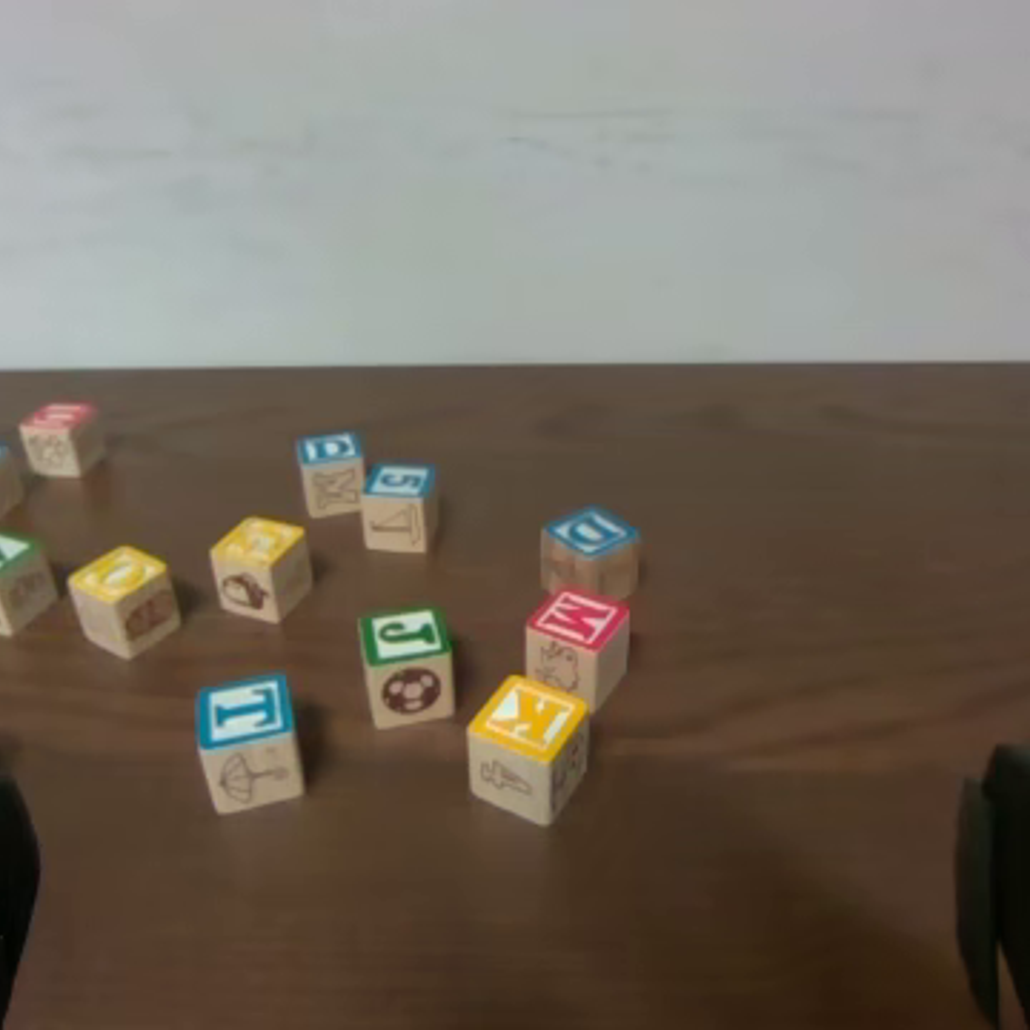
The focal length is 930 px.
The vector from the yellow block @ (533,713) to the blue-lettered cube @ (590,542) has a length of 102 mm.
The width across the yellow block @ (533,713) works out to 29 mm.
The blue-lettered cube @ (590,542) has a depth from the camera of 383 mm.
